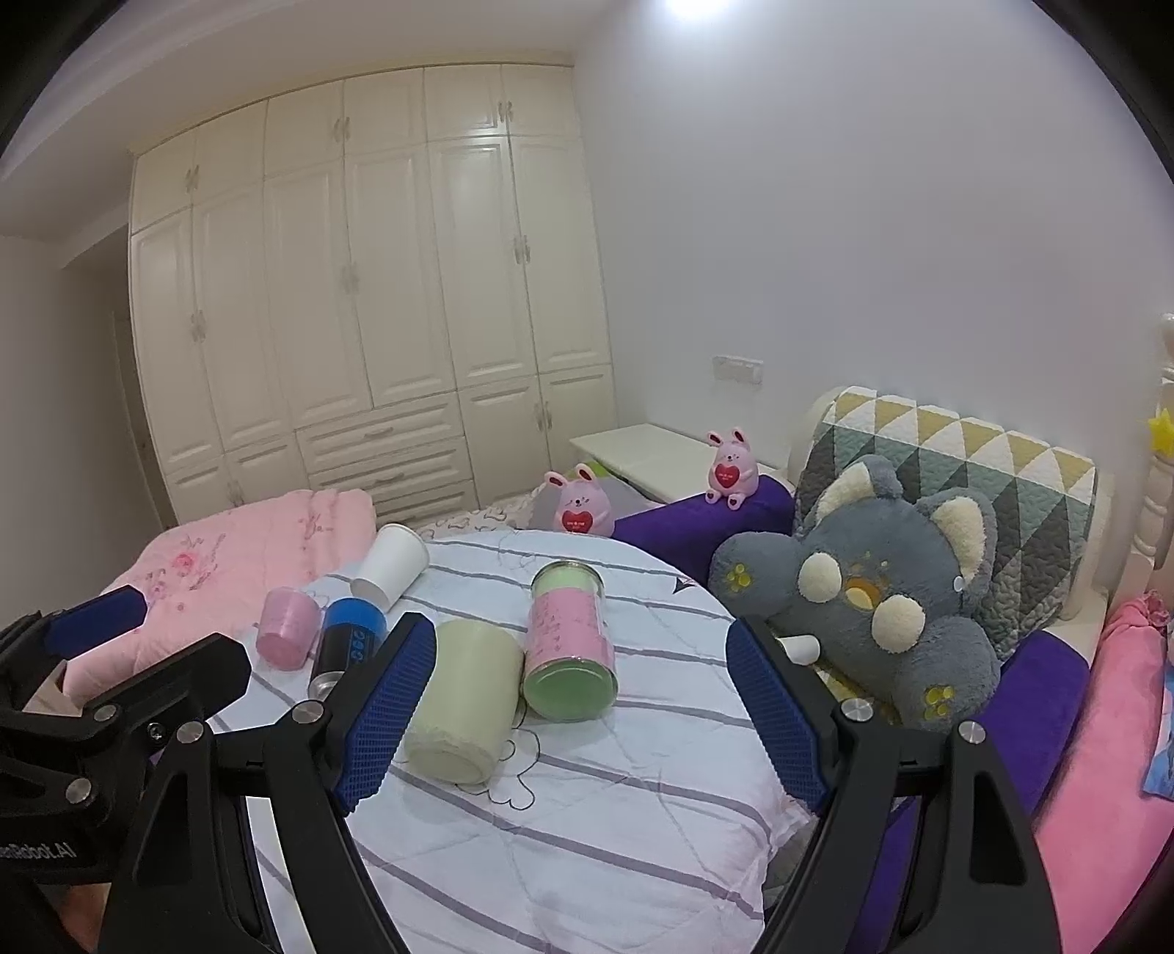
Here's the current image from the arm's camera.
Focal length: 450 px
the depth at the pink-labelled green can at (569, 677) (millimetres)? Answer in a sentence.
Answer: The distance from the camera to the pink-labelled green can at (569, 677) is 293mm.
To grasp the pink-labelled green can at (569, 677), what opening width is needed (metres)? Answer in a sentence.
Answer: Side to side, the width of the pink-labelled green can at (569, 677) is about 0.060m.
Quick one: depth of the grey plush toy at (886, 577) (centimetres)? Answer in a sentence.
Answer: The distance from the camera to the grey plush toy at (886, 577) is 60.7cm.
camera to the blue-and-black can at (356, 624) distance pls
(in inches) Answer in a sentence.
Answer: The range from the camera to the blue-and-black can at (356, 624) is 14.0in.
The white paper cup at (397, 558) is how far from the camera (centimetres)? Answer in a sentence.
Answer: In camera coordinates, the white paper cup at (397, 558) has a depth of 47.5cm.
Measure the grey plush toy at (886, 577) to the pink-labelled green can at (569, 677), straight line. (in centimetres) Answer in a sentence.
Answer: From the grey plush toy at (886, 577) to the pink-labelled green can at (569, 677) it is 59.6cm.
